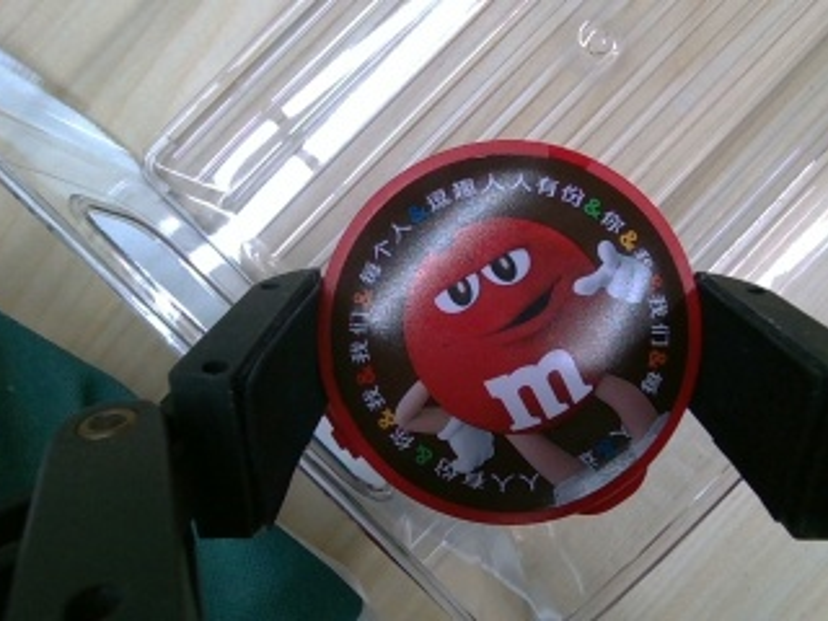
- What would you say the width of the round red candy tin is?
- 0.062 m
